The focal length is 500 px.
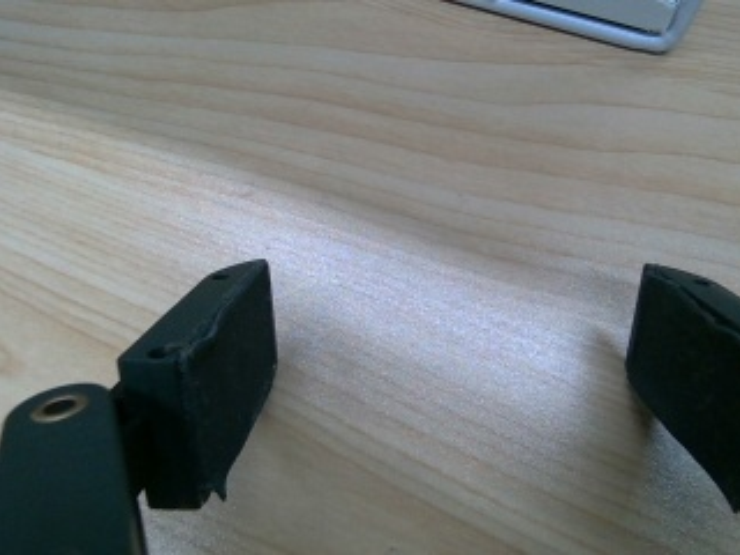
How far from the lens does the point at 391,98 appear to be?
13.9 centimetres

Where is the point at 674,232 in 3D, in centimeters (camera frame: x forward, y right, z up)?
(11.3, 7.2, 1.1)

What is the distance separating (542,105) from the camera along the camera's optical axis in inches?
5.30

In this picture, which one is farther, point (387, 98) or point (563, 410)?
point (387, 98)

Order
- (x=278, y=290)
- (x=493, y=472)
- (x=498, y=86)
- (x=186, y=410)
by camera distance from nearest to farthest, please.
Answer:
(x=186, y=410), (x=493, y=472), (x=278, y=290), (x=498, y=86)

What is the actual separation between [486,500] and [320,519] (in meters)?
0.030

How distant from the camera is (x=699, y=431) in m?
0.069

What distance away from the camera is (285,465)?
0.096 metres

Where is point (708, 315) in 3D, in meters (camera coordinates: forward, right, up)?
(0.067, 0.048, -0.005)

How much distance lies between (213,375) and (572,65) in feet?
0.428

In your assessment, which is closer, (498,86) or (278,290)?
(278,290)

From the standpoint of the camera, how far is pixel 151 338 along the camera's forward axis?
0.069m

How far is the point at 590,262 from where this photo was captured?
0.365ft

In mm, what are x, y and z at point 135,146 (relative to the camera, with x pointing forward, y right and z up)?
(136, -61, 34)

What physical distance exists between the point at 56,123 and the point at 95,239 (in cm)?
4.2

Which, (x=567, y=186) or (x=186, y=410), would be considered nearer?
(x=186, y=410)

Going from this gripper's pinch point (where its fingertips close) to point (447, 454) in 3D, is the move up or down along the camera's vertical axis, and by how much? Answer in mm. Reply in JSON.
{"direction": "down", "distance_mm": 27}

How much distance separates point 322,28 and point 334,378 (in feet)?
0.359

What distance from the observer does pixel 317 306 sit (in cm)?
11.1

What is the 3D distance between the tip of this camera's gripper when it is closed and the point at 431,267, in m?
0.010

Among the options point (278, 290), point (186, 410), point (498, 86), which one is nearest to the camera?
point (186, 410)

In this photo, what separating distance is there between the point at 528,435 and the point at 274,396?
51mm

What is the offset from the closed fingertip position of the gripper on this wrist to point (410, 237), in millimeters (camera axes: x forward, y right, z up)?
(6, -8, 16)

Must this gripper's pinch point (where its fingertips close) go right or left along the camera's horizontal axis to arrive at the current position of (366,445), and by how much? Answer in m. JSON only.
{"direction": "left", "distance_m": 0.019}

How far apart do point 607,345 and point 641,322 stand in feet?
0.067

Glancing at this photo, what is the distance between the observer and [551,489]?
90 millimetres

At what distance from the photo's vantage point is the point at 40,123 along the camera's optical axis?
142mm
